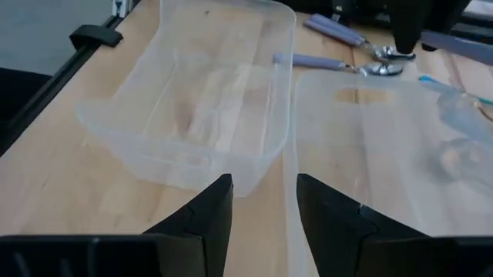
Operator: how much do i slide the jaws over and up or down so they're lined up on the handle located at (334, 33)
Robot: 0.128 metres right, 0.076 metres up
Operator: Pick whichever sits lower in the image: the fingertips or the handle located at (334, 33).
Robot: the fingertips
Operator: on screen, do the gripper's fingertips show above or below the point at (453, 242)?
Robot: above
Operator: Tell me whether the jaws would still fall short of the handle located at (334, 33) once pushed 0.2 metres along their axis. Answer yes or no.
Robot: yes
